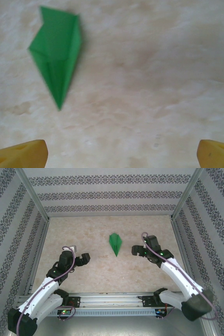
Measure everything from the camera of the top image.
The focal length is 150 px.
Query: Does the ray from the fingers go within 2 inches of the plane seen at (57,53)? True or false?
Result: false
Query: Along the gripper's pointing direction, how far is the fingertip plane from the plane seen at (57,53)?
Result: around 0.226 metres
